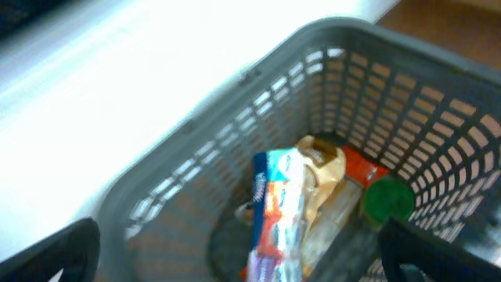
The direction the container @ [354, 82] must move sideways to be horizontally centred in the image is left.
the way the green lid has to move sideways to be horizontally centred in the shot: left.
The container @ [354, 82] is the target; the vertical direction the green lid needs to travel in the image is up.
